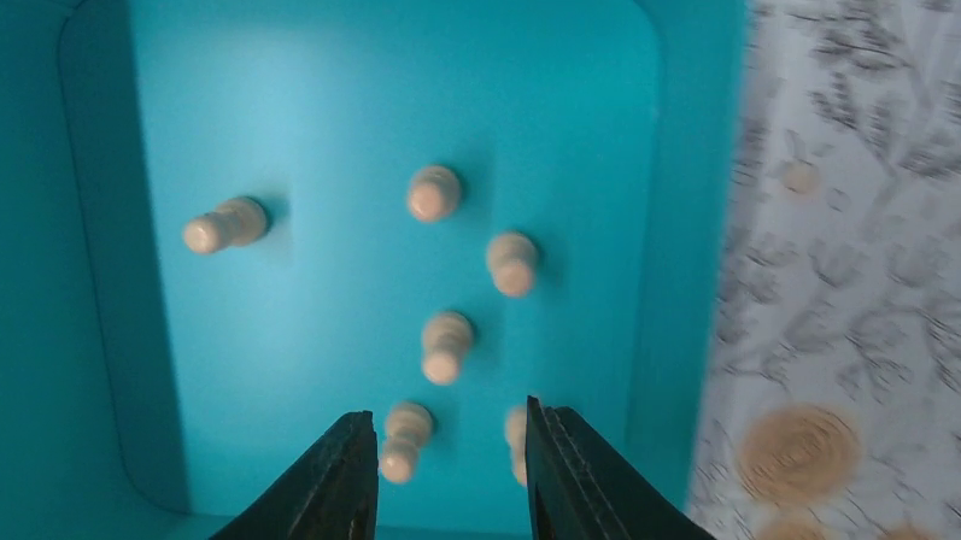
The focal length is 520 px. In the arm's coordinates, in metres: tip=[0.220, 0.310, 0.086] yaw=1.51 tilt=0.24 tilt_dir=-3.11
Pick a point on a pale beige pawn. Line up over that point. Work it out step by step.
Pale beige pawn: pixel (409, 420)
Spot straight below the gripper: (471, 311)
Error right in the image ≈ -0.022 m
Error up in the image ≈ -0.037 m
Image right, in the arm's axes = (cos(yaw), sin(yaw)) = (cos(1.51), sin(1.51)) = (0.061, 0.998)
Image up, in the arm's axes = (-sin(yaw), cos(yaw)) = (-0.998, 0.061)
Move = error right · image right + error up · image up = -0.022 · (0.061, 0.998) + (-0.037) · (-0.998, 0.061) = (0.036, -0.024) m
Goal = tip + move = (0.220, 0.310) + (0.036, -0.024) = (0.256, 0.286) m
Distance to move = √(0.036² + (-0.024)²) = 0.043 m
Lined up already (within 0.02 m)? 0.043 ≥ 0.02, so no
